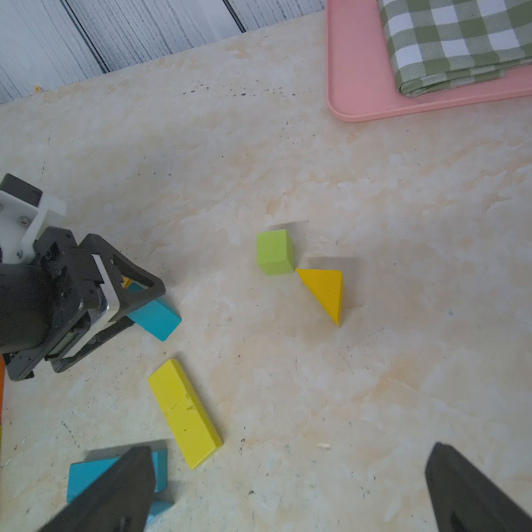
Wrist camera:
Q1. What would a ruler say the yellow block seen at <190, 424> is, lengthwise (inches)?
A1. 3.4in.

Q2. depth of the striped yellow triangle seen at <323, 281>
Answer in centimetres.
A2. 24.9cm.

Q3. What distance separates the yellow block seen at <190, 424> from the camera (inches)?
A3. 10.0in.

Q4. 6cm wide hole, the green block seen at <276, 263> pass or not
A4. Yes.

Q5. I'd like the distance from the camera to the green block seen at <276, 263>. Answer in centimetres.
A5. 27.2cm.

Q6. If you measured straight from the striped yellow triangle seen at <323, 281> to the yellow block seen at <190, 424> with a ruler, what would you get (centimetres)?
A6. 16.0cm.

